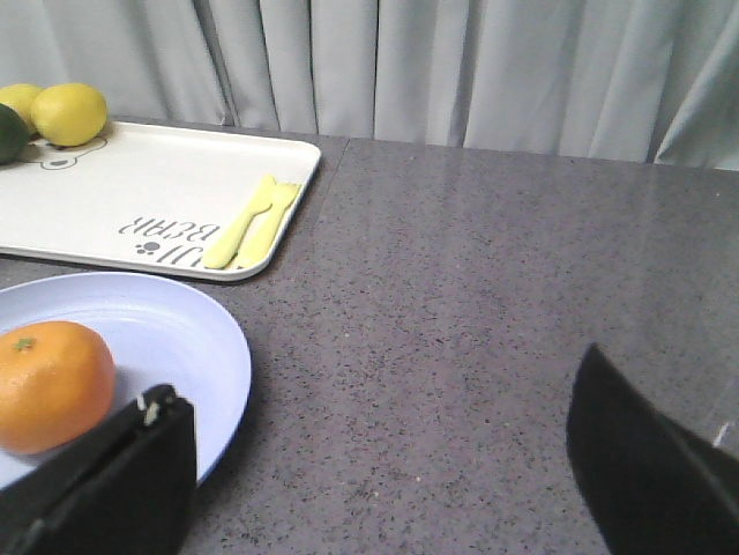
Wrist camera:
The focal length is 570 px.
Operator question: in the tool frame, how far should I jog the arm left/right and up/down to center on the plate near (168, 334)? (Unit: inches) left 5.5 inches, then down 4.4 inches
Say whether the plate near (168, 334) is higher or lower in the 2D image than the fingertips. higher
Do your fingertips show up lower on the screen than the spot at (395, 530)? no
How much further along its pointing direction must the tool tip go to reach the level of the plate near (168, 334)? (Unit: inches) around 9.9 inches
